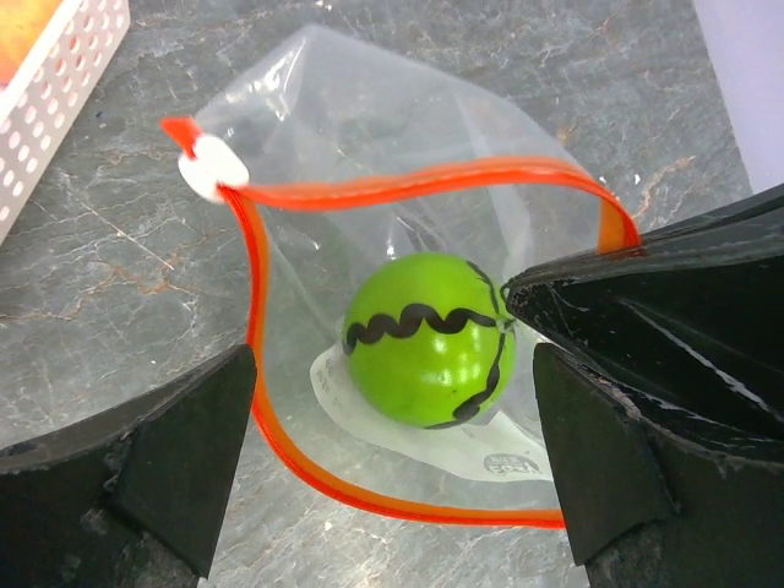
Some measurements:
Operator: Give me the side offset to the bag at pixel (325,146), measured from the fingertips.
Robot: The left/right displacement of the bag relative to the tool tip is 4.9 centimetres left.
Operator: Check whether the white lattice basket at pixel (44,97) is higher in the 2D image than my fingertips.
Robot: Yes.
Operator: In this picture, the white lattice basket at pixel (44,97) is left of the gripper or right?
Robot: Relative to my fingers, the white lattice basket is on my left.
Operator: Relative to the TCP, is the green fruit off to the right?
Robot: Yes
